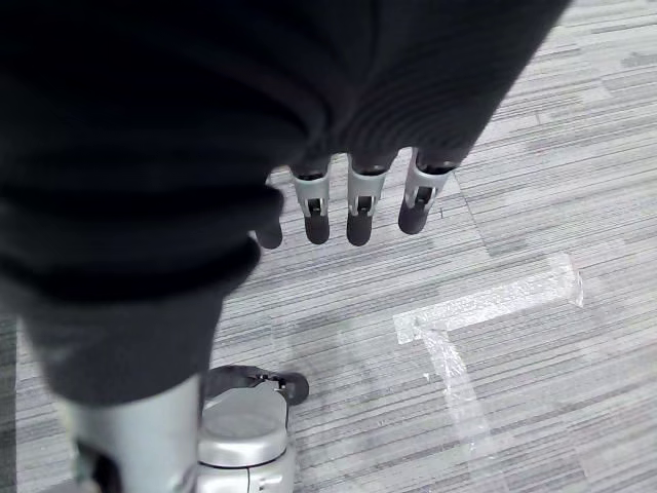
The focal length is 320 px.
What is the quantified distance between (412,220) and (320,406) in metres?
0.435

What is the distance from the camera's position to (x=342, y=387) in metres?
0.544

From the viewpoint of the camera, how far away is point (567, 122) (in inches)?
25.42

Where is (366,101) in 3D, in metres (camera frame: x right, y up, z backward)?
(0.011, 0.033, -0.067)

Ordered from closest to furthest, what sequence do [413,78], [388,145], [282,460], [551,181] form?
[413,78] < [388,145] < [282,460] < [551,181]

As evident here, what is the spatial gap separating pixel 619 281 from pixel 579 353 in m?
0.153

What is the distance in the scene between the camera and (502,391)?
537mm

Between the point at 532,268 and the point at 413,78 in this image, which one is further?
the point at 532,268

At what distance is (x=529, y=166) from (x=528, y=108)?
0.434 ft

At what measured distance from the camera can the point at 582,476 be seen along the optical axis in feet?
1.651

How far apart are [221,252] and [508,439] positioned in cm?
63.3

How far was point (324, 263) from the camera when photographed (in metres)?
0.596

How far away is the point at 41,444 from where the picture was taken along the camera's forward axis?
52.9 centimetres

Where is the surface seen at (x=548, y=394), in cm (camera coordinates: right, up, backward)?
(38.6, -21.5, -53.2)

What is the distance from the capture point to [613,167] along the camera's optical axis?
2.032 ft

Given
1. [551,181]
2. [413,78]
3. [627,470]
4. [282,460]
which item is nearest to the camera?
[413,78]

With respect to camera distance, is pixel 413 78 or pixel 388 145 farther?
pixel 388 145

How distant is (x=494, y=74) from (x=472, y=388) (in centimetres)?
58.2

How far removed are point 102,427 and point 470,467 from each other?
1.928 ft

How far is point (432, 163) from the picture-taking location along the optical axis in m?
0.111

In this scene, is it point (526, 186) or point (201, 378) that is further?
point (526, 186)

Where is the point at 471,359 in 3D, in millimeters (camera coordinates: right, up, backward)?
(269, -163, -550)

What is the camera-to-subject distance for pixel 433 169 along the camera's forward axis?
0.138m
